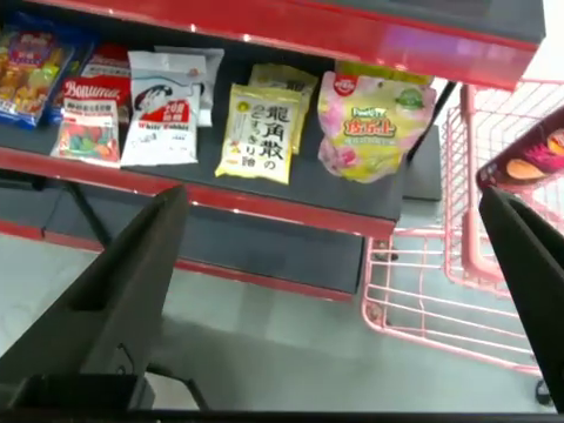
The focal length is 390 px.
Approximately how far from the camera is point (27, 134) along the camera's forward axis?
2.373ft

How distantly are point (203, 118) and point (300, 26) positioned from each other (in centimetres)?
43.4

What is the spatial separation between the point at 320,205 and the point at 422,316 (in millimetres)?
527

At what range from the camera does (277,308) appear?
1.109 metres

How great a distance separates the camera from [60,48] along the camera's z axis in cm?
76.4

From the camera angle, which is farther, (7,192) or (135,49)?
(7,192)

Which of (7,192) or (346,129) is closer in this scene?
(346,129)

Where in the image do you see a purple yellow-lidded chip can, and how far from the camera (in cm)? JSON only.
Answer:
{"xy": [545, 140], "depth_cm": 46.8}

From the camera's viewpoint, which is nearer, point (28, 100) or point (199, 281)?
point (28, 100)

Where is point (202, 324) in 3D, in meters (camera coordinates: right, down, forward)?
(-0.221, 0.318, 1.090)

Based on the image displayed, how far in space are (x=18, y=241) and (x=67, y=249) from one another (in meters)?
0.146

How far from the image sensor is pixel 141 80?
715 mm

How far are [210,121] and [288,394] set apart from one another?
74.6 centimetres

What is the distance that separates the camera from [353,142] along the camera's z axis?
24.34 inches

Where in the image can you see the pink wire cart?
(434, 308)

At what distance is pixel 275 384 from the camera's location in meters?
1.043

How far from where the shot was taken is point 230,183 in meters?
0.694

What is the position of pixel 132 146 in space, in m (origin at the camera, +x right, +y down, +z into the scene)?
(-0.267, -0.116, 0.701)

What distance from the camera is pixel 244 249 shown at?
105.3 cm
